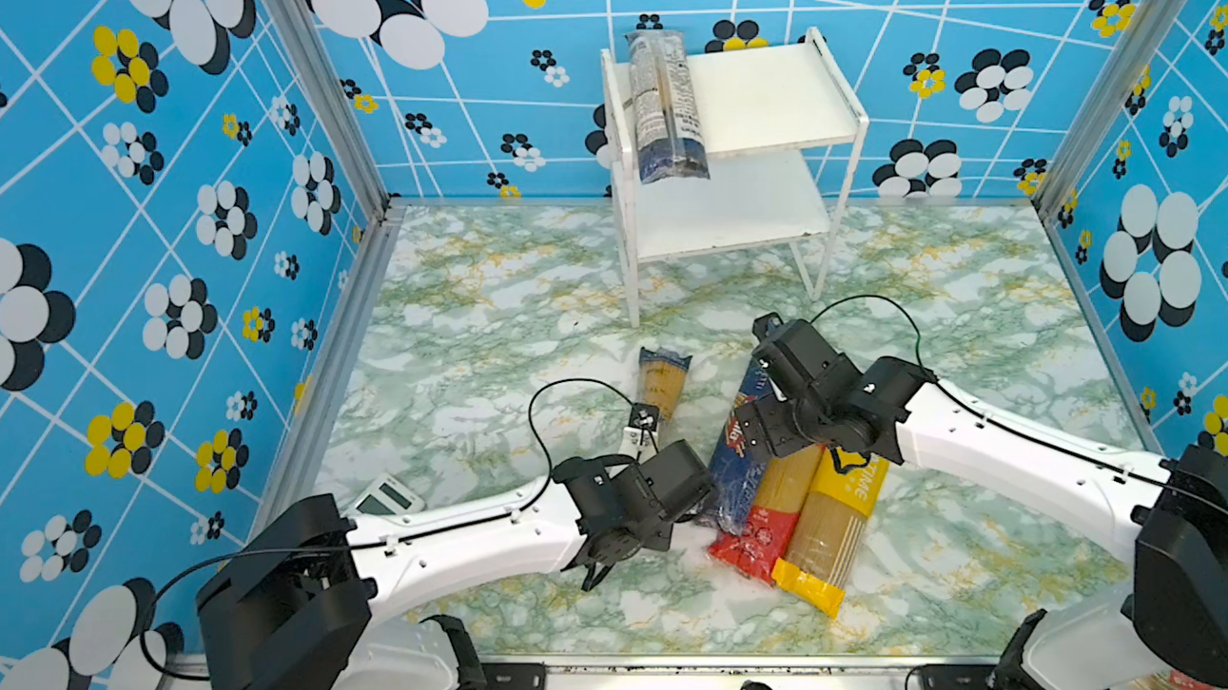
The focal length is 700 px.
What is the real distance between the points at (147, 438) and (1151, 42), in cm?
134.3
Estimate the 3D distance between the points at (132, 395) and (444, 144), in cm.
59.8
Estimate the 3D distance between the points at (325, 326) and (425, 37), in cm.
48.0
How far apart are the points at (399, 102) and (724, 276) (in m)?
0.586
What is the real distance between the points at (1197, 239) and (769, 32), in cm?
63.7
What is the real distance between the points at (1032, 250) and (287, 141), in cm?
116.4
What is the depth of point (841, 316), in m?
1.075
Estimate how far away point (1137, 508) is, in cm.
44.6
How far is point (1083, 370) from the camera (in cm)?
102.9
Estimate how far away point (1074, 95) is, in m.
1.092
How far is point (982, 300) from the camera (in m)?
1.093
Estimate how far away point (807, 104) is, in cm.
87.9
